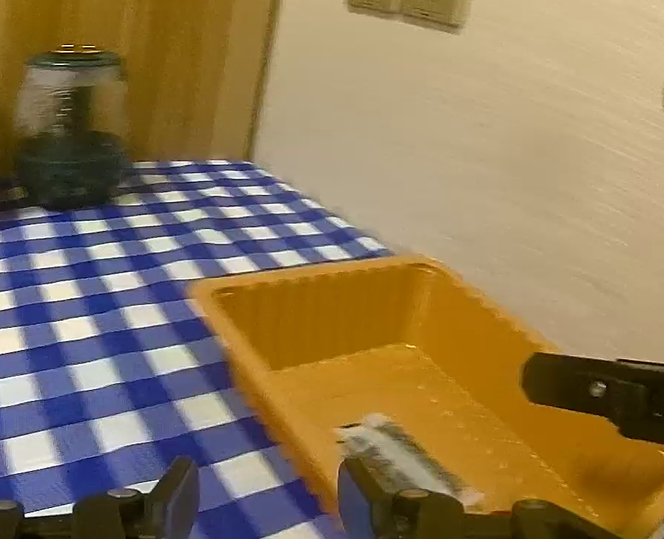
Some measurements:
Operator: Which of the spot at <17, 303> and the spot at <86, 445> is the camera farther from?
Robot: the spot at <17, 303>
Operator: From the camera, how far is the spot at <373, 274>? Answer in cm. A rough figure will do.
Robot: roughly 41 centimeters
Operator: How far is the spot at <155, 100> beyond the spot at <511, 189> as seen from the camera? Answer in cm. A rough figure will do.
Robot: roughly 18 centimeters
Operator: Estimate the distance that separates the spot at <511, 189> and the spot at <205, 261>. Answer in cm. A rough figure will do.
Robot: roughly 29 centimeters
